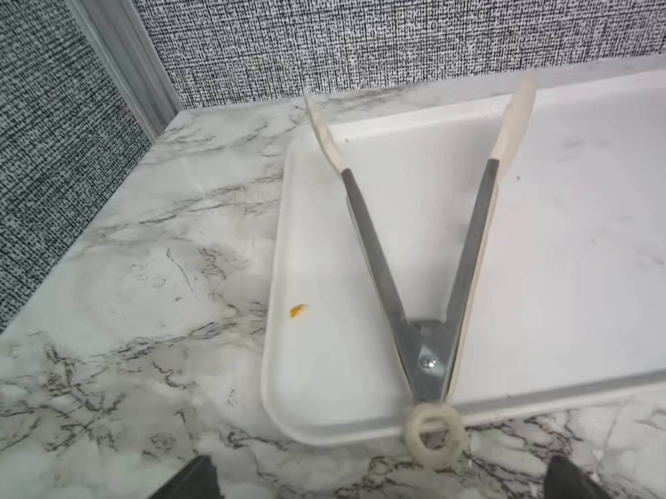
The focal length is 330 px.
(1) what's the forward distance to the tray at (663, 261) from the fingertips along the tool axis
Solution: The tray at (663, 261) is 4.4 in ahead.
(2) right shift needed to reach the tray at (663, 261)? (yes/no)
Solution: yes
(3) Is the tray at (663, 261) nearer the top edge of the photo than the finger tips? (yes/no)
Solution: Yes.
